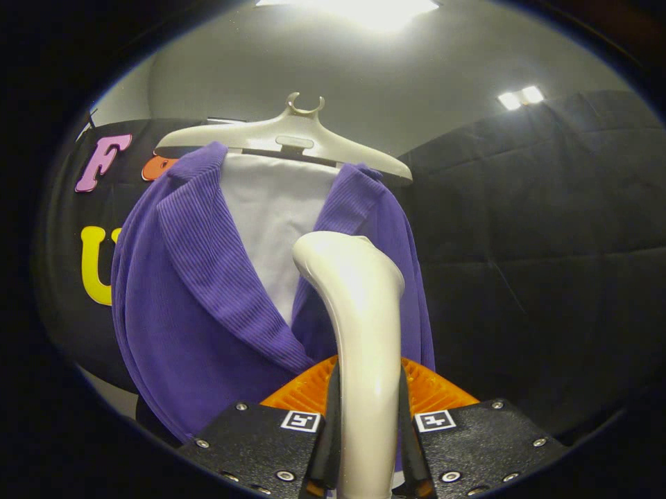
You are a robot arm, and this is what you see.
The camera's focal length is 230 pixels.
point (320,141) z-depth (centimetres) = 28.0
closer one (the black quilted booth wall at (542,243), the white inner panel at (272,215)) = white inner panel
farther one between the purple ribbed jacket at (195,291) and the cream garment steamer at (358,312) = purple ribbed jacket
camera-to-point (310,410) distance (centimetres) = 7.5
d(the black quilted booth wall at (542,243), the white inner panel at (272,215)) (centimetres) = 59.5
